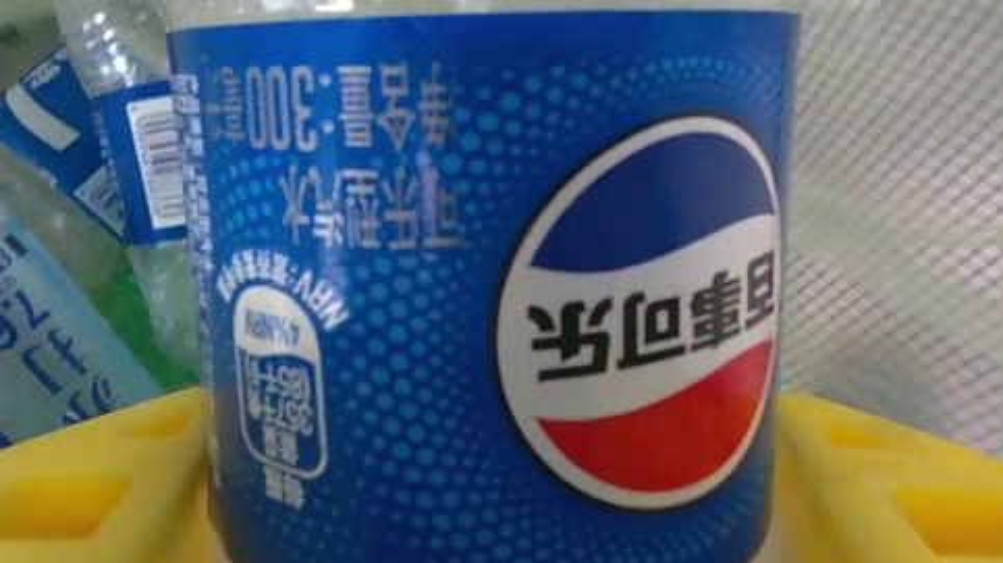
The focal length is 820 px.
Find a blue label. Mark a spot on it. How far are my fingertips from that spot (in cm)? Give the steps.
Where the fingertips would meet: pixel (503, 433), depth ≈ 9.5 cm
Blue label: pixel (486, 239), depth ≈ 5.7 cm
Ahead = object depth − fingertip depth = 5.7 − 9.5 = -3.8 cm
Right of the fingertips ≈ -0.2 cm
Down from the fingertips ≈ -2.5 cm
Distance = √(ahead² + right² + down²) = √((-3.8)² + (-0.2)² + (-2.5)²) = 4.6 cm
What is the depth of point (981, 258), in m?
0.16
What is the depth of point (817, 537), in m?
0.07
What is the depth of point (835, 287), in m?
0.18
